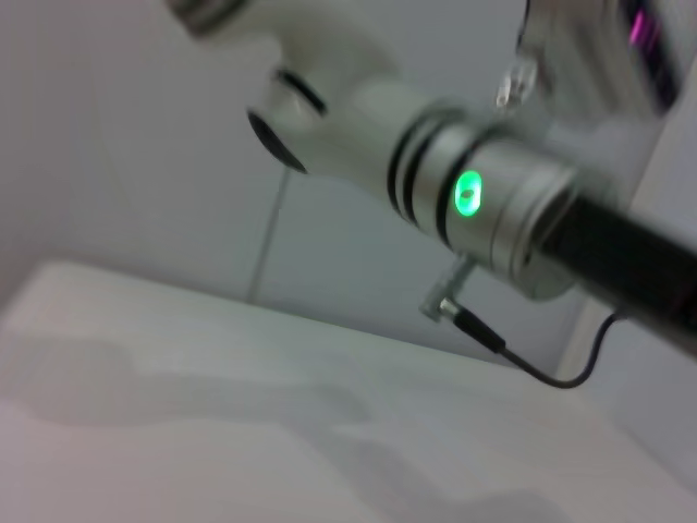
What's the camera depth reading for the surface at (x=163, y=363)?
That's 46.7 centimeters.

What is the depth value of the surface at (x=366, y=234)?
Looks like 65.8 centimeters.

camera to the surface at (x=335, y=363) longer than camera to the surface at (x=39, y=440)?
Yes.

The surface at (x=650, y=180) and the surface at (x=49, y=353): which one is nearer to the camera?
The surface at (x=49, y=353), I think.

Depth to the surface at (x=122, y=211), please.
That's 60.4 centimeters.

